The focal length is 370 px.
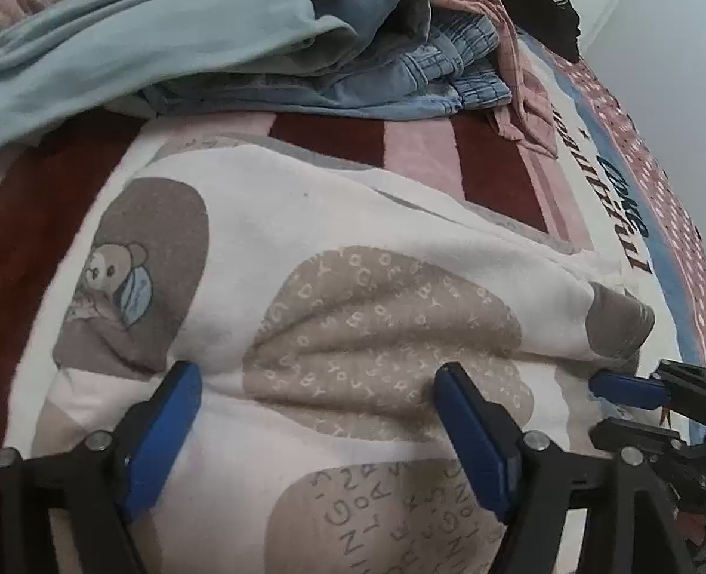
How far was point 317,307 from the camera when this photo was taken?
0.109 metres

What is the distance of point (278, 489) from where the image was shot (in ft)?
0.305

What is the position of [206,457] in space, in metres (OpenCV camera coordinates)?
(-0.041, 0.050, 0.092)

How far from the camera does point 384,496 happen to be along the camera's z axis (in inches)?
3.97

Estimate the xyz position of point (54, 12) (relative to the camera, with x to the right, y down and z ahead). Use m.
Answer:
(-0.217, -0.203, 0.141)

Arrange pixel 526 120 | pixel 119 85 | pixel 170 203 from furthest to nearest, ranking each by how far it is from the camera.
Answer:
pixel 526 120 → pixel 119 85 → pixel 170 203

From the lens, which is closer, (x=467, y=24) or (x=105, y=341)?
(x=105, y=341)

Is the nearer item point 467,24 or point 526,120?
point 467,24

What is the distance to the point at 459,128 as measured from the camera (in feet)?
0.896

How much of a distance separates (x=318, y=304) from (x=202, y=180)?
59 mm

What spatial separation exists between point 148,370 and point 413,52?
0.905 ft

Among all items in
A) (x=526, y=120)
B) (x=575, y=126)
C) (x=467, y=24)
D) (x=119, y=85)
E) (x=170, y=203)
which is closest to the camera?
(x=170, y=203)

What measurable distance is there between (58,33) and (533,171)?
15.74 inches

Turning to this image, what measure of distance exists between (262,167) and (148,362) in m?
0.077

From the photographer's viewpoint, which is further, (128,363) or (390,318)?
(390,318)

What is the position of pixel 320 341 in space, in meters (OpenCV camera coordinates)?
(-0.010, 0.016, 0.110)

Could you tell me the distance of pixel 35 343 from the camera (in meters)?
0.109

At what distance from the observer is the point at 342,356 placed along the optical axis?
0.375 ft

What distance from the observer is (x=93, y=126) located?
168 mm

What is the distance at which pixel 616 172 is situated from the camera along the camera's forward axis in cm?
41.0

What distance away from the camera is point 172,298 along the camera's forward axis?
96 mm

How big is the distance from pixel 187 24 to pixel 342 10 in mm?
108

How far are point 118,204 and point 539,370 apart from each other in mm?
185
